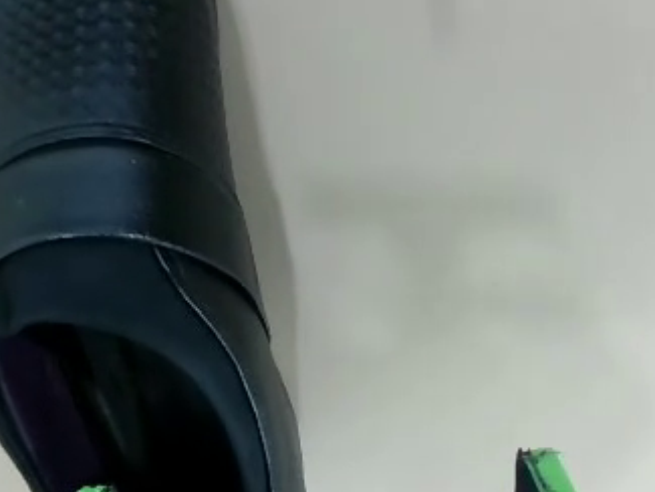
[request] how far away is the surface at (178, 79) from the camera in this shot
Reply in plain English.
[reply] I'd say 6.8 inches.
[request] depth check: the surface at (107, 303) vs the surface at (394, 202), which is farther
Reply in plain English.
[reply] The surface at (394, 202), by depth.
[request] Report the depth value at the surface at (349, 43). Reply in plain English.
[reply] The depth is 8.9 inches.
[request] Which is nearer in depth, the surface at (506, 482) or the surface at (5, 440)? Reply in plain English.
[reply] The closer one is the surface at (5, 440).
